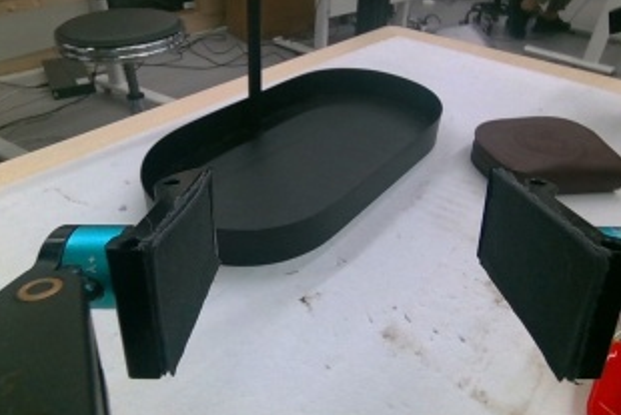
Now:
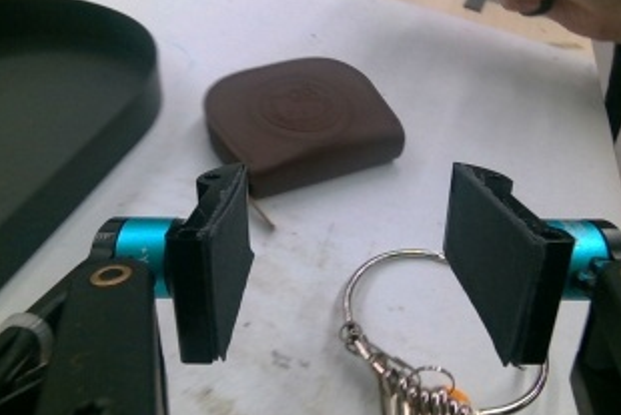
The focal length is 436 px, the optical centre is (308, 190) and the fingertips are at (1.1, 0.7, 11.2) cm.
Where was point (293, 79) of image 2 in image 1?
[538, 126]
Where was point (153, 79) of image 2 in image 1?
[437, 121]
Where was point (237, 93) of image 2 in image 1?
[498, 129]
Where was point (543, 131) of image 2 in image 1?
out of view
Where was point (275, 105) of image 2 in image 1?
[526, 139]
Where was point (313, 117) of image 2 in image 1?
[555, 148]
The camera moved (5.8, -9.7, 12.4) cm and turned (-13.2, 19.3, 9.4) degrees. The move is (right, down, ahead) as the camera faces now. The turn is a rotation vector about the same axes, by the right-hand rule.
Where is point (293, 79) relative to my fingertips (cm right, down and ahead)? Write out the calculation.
In image 1: (538, 126)
Lens distortion: small
With the camera's turn undone = (538, 126) rotated by (13.2, -19.3, -9.4) degrees = (362, 6)
Shift in y = 6 - 79 = -73 px
Pixels from centre = 6 - 190 = -184 px
Depth = (focal length * move down - pixels from centre * move ahead) / shift = (436 * (-9.7) - (-184) * 12.4) / (-73) = (-4229.2 - (-2281.6)) / (-73) = -1947.6 / (-73) = 26.7 cm
Right of the camera = (x - centre x) * depth / focal length = (293 - 308) * 26.7 / 436 = -0.9 cm
Down from the camera = (y - centre y) * depth / focal length = (79 - 190) * 26.7 / 436 = -6.8 cm
From the fingertips = (right, down, depth) - fingertips = (-0.9, -6.8, 26.7) - (1.1, 0.7, 11.2) = (-2.0, -7.5, 15.5) cm
If I closed now, would that point be between the fingertips? no
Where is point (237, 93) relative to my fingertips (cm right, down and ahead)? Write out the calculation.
In image 1: (498, 129)
Lens distortion: small
With the camera's turn undone = (498, 129) rotated by (13.2, -19.3, -9.4) degrees = (327, 12)
Shift in x = 327 - 237 = 90 px
Pixels from centre = 327 - 308 = 19 px
Depth = (focal length * move right - pixels from centre * move ahead) / shift = (436 * 5.8 - 19 * 12.4) / 90 = (2528.8 - 235.6) / 90 = 2293.2 / 90 = 25.5 cm
Right of the camera = (x - centre x) * depth / focal length = (237 - 308) * 25.5 / 436 = -4.2 cm
Down from the camera = (y - centre y) * depth / focal length = (93 - 190) * 25.5 / 436 = -5.7 cm
From the fingertips = (right, down, depth) - fingertips = (-4.2, -5.7, 25.5) - (1.1, 0.7, 11.2) = (-5.3, -6.4, 14.3) cm
If I closed now, would that point be between the fingertips? no
